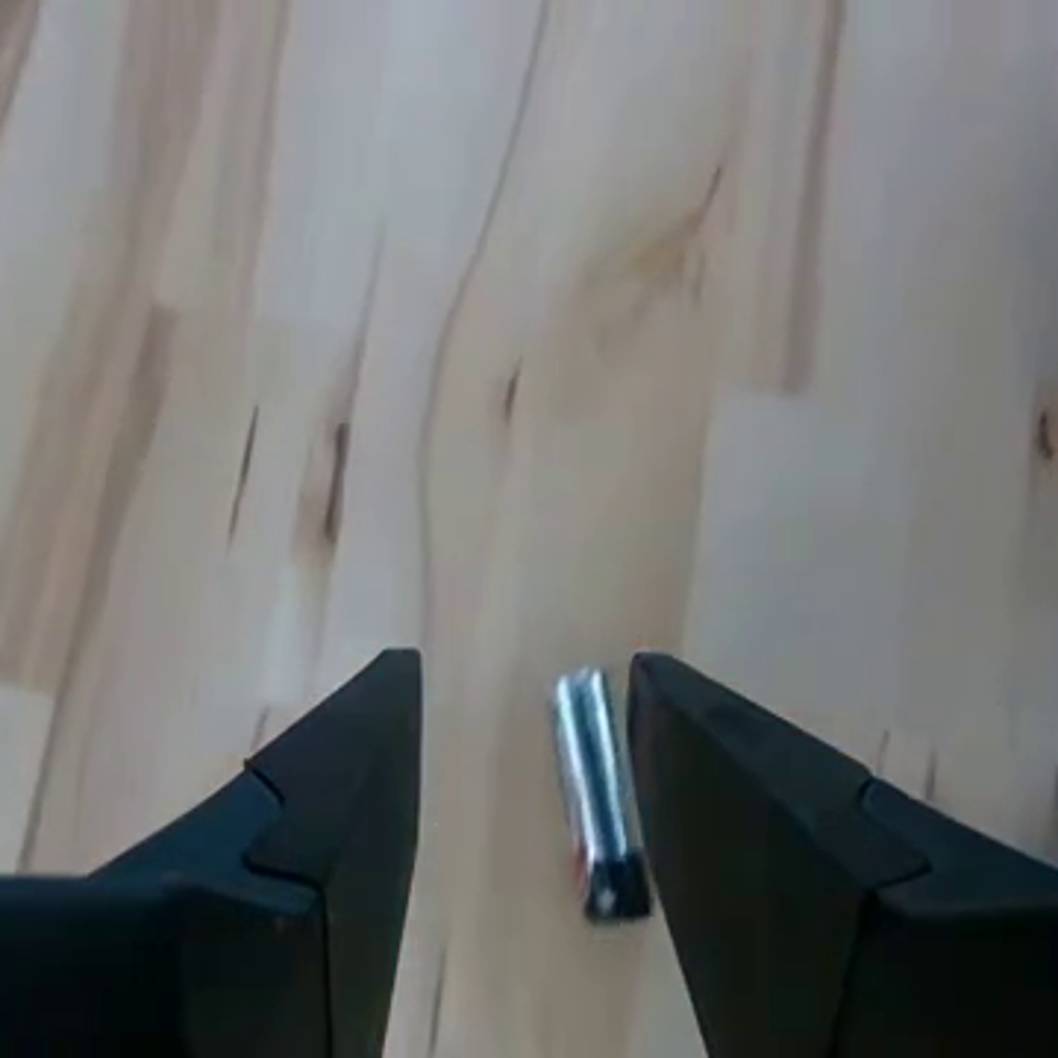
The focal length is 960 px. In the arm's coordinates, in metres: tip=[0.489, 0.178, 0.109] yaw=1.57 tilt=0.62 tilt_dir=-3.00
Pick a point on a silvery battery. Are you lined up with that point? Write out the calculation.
Silvery battery: pixel (592, 792)
Going straight down, the gripper lands at: (541, 752)
Offset right in the image ≈ 0.010 m
Offset up in the image ≈ -0.008 m
Image right, in the arm's axes = (cos(yaw), sin(yaw)) = (cos(1.57), sin(1.57)) = (0.001, 1.000)
Image up, in the arm's axes = (-sin(yaw), cos(yaw)) = (-1.000, 0.001)
Move = offset right * image right + offset up * image up = 0.010 * (0.001, 1.000) + (-0.008) * (-1.000, 0.001) = (0.008, 0.010) m
New position = tip + move = (0.489, 0.178) + (0.008, 0.010) = (0.497, 0.188) m
Length of the move = sqrt(0.008^2 + 0.010^2) = 0.013 m
Lined up (within 0.02 m)? 0.013 < 0.02, so yes
